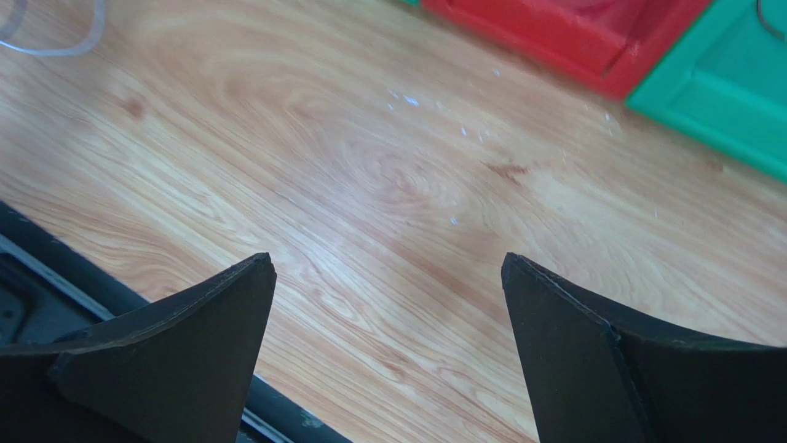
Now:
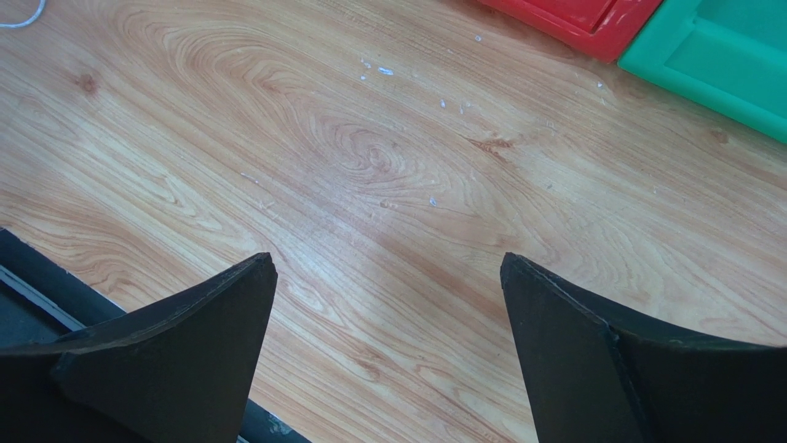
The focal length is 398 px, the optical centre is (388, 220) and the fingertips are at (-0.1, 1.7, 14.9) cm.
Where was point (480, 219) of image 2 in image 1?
[497, 237]
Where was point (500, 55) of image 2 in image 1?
[516, 88]
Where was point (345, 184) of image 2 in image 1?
[374, 204]
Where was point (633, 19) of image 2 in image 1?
[639, 67]
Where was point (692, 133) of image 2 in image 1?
[690, 163]
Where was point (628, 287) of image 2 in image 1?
[630, 300]
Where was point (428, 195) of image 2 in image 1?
[450, 215]
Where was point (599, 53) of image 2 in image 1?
[607, 94]
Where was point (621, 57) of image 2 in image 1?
[627, 99]
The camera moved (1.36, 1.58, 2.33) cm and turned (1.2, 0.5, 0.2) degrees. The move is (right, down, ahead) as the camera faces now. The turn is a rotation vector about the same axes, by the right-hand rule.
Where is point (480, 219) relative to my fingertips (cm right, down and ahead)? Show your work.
Same point in image 1: (497, 237)
Lens distortion: small
Without the rotation = (497, 237) rotated by (-1.2, -0.5, -0.2) degrees = (493, 245)
Disparity in y = 245 - 219 = 26 px
Pixels from centre = 245 - 220 = 25 px
Depth = (focal length × move down - pixels from centre × move ahead) / disparity = (398 × 1.58 - 25 × 2.33) / 26 = (628.84 - 58.25) / 26 = 570.59 / 26 = 21.9 cm
Right of the camera = (x - centre x) × depth / focal length = (480 - 388) × 21.9 / 398 = 5.1 cm
Down from the camera = (y - centre y) × depth / focal length = (219 - 220) × 21.9 / 398 = -0.1 cm
From the fingertips = (right, down, depth) - fingertips = (5.1, -0.1, 21.9) - (-0.1, 1.7, 14.9) = (5.2, -1.8, 7.0) cm
Between the fingers? no
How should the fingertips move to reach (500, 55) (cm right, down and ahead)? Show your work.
Same point in image 1: (516, 88)
Lens distortion: small
Without the rotation = (516, 88) rotated by (-1.2, -0.5, -0.2) degrees = (511, 97)
Disparity in y = 97 - 55 = 42 px
Pixels from centre = 97 - 220 = -123 px
Depth = (focal length × move down - pixels from centre × move ahead) / disparity = (398 × 1.58 - (-123) × 2.33) / 42 = (628.84 - (-286.59)) / 42 = 915.43 / 42 = 21.8 cm
Right of the camera = (x - centre x) × depth / focal length = (500 - 388) × 21.8 / 398 = 6.1 cm
Down from the camera = (y - centre y) × depth / focal length = (55 - 220) × 21.8 / 398 = -9.0 cm
From the fingertips = (right, down, depth) - fingertips = (6.1, -9.0, 21.8) - (-0.1, 1.7, 14.9) = (6.2, -10.7, 6.9) cm
Between the fingers? no
